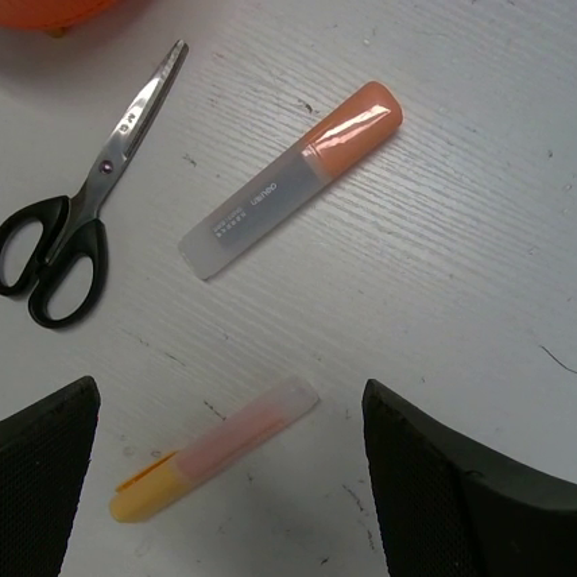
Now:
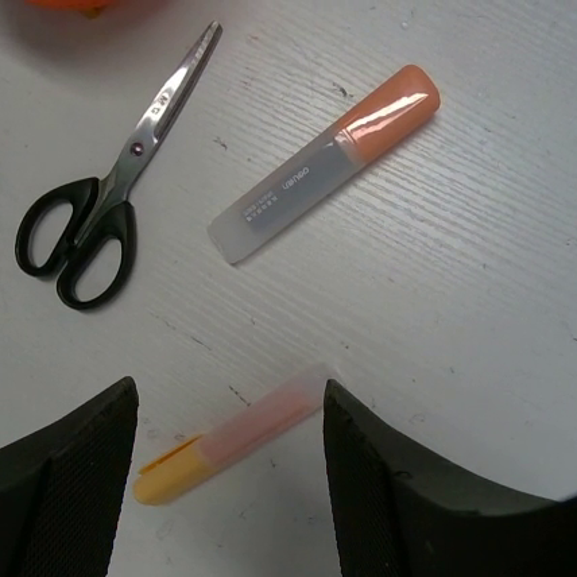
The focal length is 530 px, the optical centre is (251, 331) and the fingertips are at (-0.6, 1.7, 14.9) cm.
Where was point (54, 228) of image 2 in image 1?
[25, 247]
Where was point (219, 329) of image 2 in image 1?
[192, 345]
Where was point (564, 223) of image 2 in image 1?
[526, 233]
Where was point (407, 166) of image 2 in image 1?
[373, 180]
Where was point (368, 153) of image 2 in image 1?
[335, 168]
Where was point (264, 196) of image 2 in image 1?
[233, 211]
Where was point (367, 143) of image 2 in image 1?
[333, 158]
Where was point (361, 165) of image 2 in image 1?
[328, 179]
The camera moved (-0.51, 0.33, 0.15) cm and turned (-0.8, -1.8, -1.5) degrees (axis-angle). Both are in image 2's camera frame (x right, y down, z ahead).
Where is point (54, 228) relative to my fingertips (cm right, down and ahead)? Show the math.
Same point in image 1: (25, 247)
Lens distortion: small
Without the rotation = (25, 247) rotated by (0.8, 1.8, 1.5) degrees = (46, 235)
Parallax in x = 46 - 54 = -8 px, too small to triangulate
Depth ≈ 28.1 cm
Right of the camera = (x - centre x) × depth / focal length = (54 - 251) × 28.1 / 530 = -10.4 cm
Down from the camera = (y - centre y) × depth / focal length = (228 - 331) × 28.1 / 530 = -5.5 cm
From the fingertips = (right, down, depth) - fingertips = (-10.4, -5.5, 28.1) - (-0.6, 1.7, 14.9) = (-9.8, -7.2, 13.2) cm
Between the fingers? no
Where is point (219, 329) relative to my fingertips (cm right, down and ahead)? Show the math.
Same point in image 1: (192, 345)
Lens distortion: small
Without the rotation = (192, 345) rotated by (0.8, 1.8, 1.5) degrees = (209, 336)
Parallax in x = 209 - 219 = -10 px
Pixels from centre = 209 - 251 = -42 px
Depth = (focal length × move right - pixels from centre × move ahead) / parallax = (530 × (-0.51) - (-42) × 0.15) / (-10) = (-270.3 - (-6.3)) / (-10) = -264 / (-10) = 26.4 cm
Right of the camera = (x - centre x) × depth / focal length = (219 - 251) × 26.4 / 530 = -1.6 cm
Down from the camera = (y - centre y) × depth / focal length = (329 - 331) × 26.4 / 530 = -0.1 cm
From the fingertips = (right, down, depth) - fingertips = (-1.6, -0.1, 26.4) - (-0.6, 1.7, 14.9) = (-1.0, -1.8, 11.5) cm
Between the fingers? no
